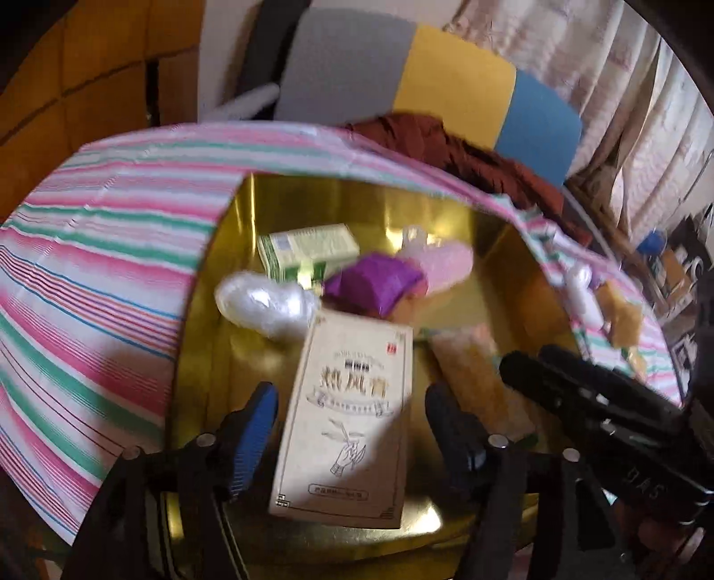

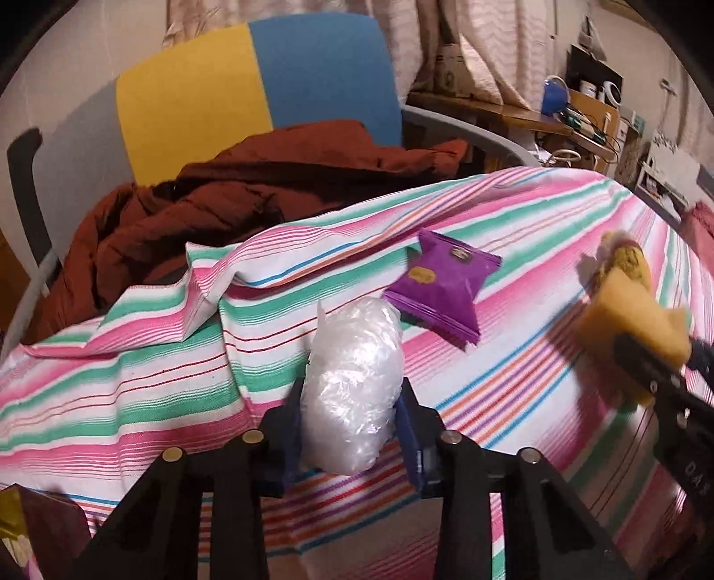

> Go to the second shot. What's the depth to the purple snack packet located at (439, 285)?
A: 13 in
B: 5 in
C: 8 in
B: 5 in
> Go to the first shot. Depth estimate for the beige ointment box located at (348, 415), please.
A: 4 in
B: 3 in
A: 4 in
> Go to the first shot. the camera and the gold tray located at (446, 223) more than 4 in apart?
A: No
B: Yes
B: Yes
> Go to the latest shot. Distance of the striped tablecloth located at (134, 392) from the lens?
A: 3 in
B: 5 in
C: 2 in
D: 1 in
B: 5 in
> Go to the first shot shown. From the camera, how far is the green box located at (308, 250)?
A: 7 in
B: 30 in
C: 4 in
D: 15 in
A: 7 in
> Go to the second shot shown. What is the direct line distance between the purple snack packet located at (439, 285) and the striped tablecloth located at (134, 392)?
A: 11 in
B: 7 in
B: 7 in
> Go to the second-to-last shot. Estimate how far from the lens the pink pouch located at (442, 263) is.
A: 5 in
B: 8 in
B: 8 in
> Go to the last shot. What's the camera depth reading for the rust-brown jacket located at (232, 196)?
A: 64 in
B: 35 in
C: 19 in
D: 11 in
D: 11 in
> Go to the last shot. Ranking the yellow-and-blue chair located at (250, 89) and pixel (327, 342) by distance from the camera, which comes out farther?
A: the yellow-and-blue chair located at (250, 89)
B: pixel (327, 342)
A: the yellow-and-blue chair located at (250, 89)
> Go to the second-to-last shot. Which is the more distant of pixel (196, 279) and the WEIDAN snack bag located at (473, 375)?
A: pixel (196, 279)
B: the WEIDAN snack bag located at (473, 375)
B: the WEIDAN snack bag located at (473, 375)
